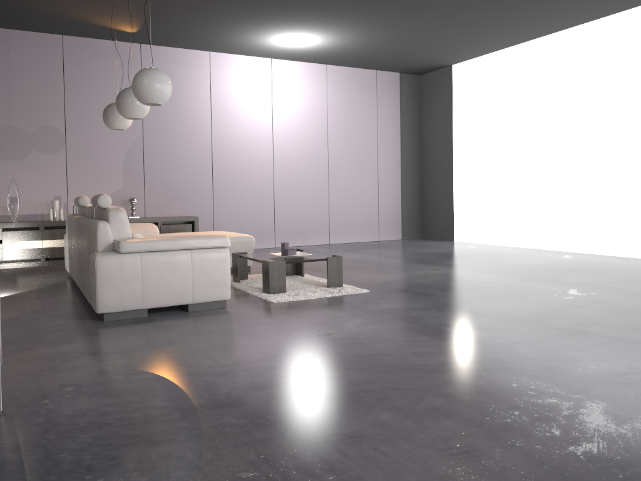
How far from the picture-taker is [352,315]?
3.75 metres

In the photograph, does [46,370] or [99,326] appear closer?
[46,370]

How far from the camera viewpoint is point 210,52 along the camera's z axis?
830 cm

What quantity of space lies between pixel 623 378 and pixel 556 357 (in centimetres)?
35

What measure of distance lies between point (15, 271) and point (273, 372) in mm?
5100

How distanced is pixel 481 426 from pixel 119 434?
1.26 meters

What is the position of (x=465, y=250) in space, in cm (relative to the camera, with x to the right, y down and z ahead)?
(207, 54, 790)

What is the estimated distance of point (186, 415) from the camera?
2.08 m

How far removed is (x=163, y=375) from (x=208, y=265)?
148 cm

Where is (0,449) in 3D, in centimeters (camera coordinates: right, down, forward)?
(-105, 78, 182)

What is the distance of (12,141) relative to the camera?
7.08m

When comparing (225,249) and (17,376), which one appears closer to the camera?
(17,376)

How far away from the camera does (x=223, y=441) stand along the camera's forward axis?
72.9 inches

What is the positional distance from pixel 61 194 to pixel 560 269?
6.21 meters

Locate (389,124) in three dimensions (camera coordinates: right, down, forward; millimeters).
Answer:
(1230, -1567, 9863)

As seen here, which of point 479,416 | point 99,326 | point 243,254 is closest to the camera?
point 479,416

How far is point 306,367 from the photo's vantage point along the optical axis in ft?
8.62

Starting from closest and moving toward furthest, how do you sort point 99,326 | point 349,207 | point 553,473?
point 553,473 → point 99,326 → point 349,207

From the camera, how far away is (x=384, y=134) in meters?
9.82

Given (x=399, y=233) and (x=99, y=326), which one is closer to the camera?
(x=99, y=326)

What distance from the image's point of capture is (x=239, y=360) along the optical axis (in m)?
2.77

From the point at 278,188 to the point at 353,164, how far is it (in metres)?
1.47

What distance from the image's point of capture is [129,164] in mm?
7775
